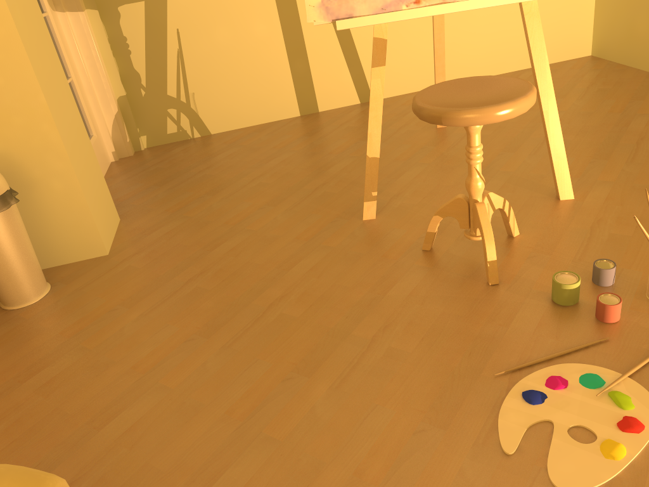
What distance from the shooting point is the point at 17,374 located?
1709mm

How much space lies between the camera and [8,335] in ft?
6.26

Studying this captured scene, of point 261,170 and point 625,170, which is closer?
point 625,170

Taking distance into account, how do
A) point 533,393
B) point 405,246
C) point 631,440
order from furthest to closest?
point 405,246, point 533,393, point 631,440

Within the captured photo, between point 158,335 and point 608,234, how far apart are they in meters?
1.50

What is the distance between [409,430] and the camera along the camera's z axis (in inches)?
50.8

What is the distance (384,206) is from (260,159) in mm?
977

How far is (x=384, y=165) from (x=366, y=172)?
545mm

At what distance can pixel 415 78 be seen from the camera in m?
3.63

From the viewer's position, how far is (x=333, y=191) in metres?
2.51

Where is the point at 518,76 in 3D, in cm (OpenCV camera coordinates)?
(124, -107, 361)

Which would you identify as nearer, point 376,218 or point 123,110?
point 376,218

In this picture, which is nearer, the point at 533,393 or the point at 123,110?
the point at 533,393

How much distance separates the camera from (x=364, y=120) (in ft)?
10.9

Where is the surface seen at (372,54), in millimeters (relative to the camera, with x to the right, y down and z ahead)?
(173, -676, 2007)

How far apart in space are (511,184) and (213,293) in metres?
1.26

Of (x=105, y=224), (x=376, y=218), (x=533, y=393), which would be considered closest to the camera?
(x=533, y=393)

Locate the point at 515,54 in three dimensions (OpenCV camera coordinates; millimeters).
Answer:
(1247, -1235, 3668)

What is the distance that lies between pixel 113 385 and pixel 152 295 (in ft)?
1.46

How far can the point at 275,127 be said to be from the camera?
348 centimetres

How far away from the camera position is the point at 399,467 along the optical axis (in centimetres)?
121

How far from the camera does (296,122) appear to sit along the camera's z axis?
3496mm

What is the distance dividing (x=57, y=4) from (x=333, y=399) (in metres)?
2.69
